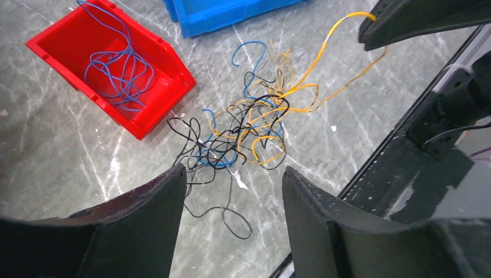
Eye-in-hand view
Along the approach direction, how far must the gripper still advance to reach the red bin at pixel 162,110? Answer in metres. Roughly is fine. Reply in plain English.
Roughly 0.18 m.
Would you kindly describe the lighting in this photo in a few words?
Bright and fairly even
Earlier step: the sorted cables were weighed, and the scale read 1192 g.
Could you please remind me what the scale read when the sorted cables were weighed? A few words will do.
1192 g
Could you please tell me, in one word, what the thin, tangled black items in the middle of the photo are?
Cables
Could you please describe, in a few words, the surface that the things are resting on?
A grey, speckled flat surface
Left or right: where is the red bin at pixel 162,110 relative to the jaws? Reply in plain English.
For the red bin at pixel 162,110, it's left.
